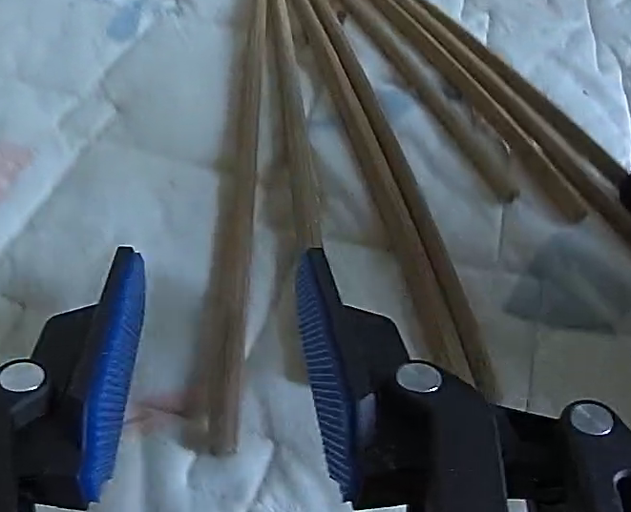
Can you tell how far the point at [490, 353] is from the camera in m? Digits only. -> 0.160
Can you tell how far the point at [530, 211] is from the camera in m? Digits only. -> 0.193
Can you tell how far the point at [107, 425] is from the camera in m? Digits only. -> 0.082
Can you tell how far the point at [4, 437] is from the camera in m? Digits only. -> 0.065
Can you tell how far the point at [409, 210] is from the camera in m? Digits only. -> 0.183
Can you tell how far the point at [283, 45] is from the camera in m? Digits only. -> 0.221
Does the point at [411, 421] lie beyond 0.04 m of the camera? -> Yes.
So how far is the point at [283, 45] from the point at [107, 425] in m? Digits only. -> 0.177
